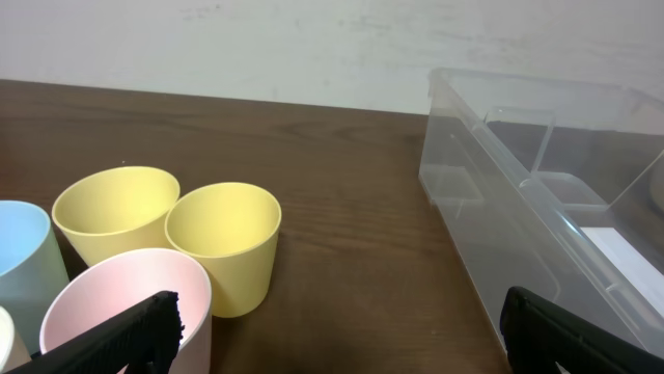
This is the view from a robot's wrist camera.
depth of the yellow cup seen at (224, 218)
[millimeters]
274 millimetres
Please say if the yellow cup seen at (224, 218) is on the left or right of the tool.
left
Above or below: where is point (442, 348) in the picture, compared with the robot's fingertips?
below
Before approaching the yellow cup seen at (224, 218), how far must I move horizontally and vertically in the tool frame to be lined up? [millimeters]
left: 89 millimetres and down: 71 millimetres
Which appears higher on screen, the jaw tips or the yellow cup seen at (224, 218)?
the yellow cup seen at (224, 218)
